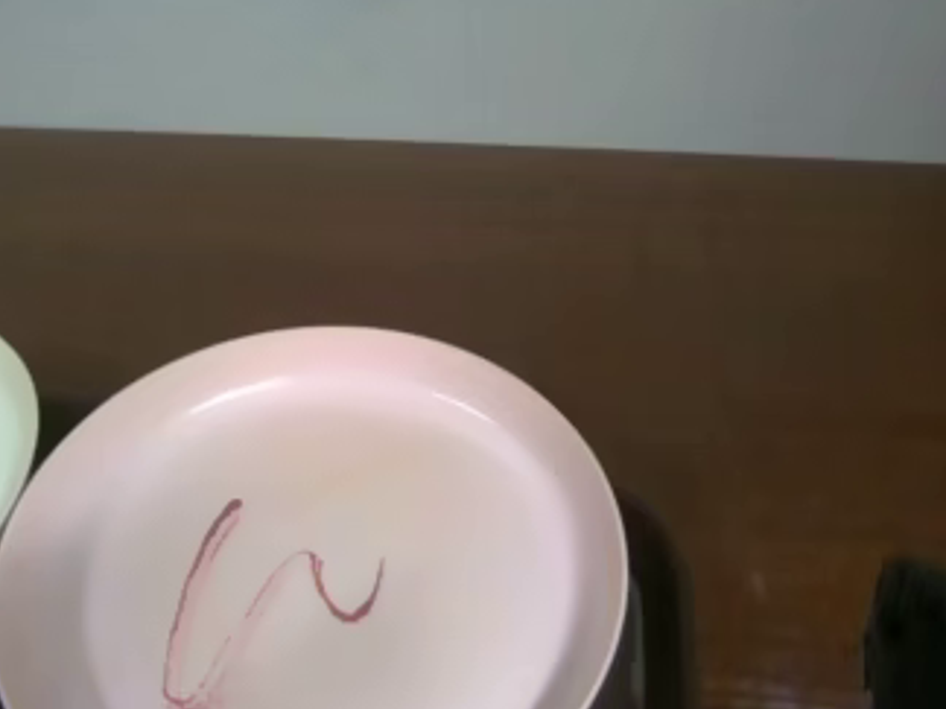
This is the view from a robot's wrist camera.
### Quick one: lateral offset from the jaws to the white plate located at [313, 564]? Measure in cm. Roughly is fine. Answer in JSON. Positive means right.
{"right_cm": -3}

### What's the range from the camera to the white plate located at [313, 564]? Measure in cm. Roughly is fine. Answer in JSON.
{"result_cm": 29}

